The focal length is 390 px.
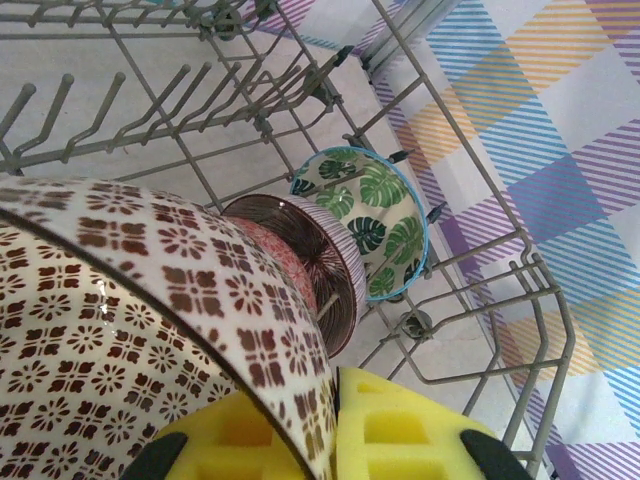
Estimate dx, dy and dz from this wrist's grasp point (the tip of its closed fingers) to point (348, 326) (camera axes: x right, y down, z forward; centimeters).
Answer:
(1.7, 1.3, 13.0)

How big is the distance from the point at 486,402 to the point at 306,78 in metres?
0.408

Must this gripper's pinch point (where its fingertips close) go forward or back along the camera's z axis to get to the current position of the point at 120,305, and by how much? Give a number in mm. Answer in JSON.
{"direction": "forward", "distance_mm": 31}

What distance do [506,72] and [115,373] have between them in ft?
1.896

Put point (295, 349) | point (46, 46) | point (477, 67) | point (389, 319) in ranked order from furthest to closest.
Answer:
point (477, 67) → point (389, 319) → point (46, 46) → point (295, 349)

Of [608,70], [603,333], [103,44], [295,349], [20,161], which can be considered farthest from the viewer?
[603,333]

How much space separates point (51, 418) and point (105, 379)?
1.7cm

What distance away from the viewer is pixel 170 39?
1.175 feet

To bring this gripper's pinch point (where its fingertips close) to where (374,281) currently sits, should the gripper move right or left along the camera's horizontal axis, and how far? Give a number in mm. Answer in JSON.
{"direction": "right", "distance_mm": 47}

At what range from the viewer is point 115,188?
0.065m

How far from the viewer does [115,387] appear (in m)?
0.128

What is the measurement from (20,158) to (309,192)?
0.651 feet

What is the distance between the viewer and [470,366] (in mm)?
461

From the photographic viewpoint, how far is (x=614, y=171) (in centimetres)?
45.4

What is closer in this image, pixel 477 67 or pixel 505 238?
pixel 505 238

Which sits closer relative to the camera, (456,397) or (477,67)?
(456,397)

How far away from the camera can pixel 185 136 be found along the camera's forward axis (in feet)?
1.068

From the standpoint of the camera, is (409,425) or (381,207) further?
(381,207)

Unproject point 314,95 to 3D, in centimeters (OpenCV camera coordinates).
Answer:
(-0.1, -14.2, 38.1)

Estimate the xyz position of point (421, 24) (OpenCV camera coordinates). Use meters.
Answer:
(0.160, -0.326, 0.586)

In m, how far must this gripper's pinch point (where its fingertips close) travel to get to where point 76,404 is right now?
0.084

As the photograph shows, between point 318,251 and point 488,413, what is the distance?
0.354 metres

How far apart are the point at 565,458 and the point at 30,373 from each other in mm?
654

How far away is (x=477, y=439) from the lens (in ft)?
0.197

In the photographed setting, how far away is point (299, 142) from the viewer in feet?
1.399

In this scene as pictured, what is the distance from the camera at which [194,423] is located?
6.6 cm

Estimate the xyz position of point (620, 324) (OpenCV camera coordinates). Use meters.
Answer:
(0.368, 0.100, 0.470)
